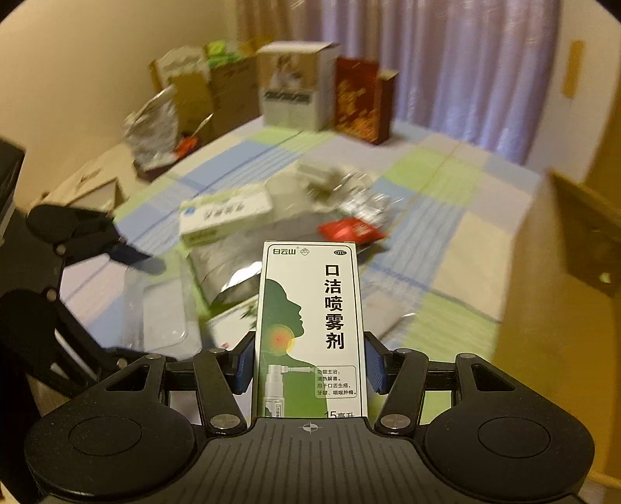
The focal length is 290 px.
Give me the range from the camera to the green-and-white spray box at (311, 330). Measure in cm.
13.5 cm
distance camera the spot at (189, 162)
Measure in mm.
487 mm
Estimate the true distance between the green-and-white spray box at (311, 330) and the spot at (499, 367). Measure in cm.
17.6 cm
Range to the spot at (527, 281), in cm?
21.2 cm
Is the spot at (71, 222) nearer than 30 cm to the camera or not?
yes
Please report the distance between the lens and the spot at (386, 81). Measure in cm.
41.1 cm
